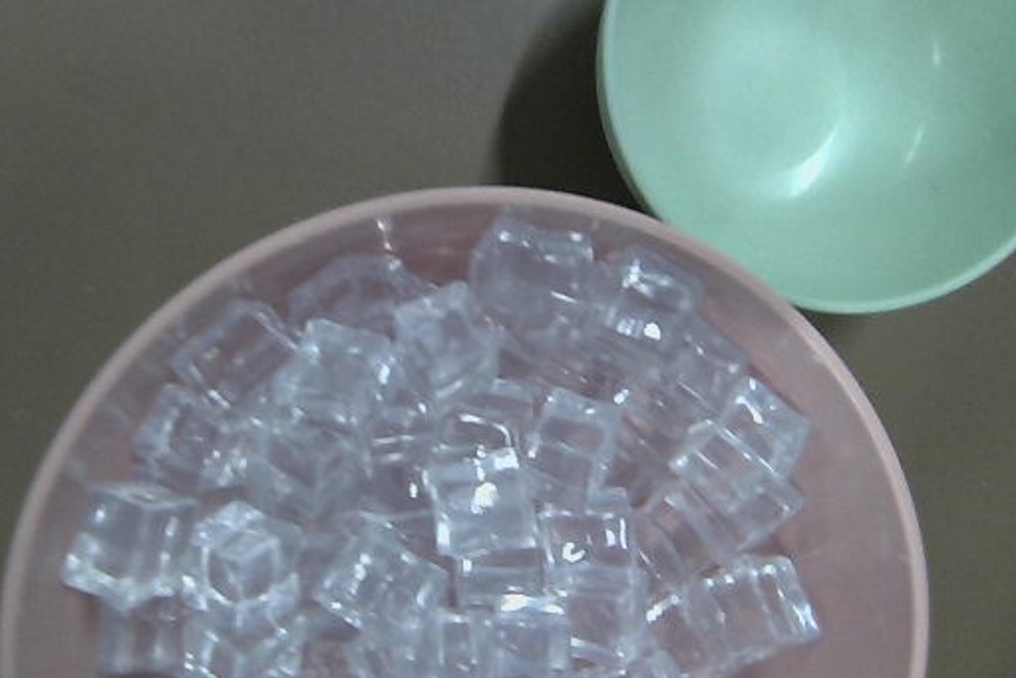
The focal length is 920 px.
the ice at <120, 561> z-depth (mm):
220
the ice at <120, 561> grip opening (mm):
24
